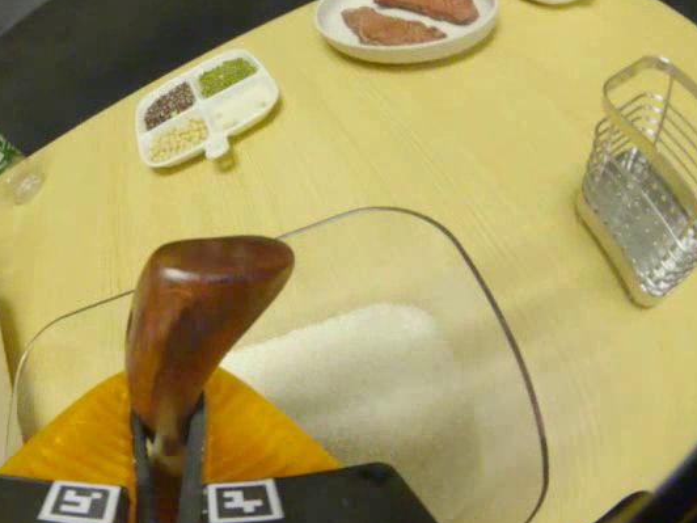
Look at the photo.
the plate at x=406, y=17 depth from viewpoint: 40.1 cm.
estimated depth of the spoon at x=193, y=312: 8.1 cm.
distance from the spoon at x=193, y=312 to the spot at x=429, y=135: 28.4 cm.
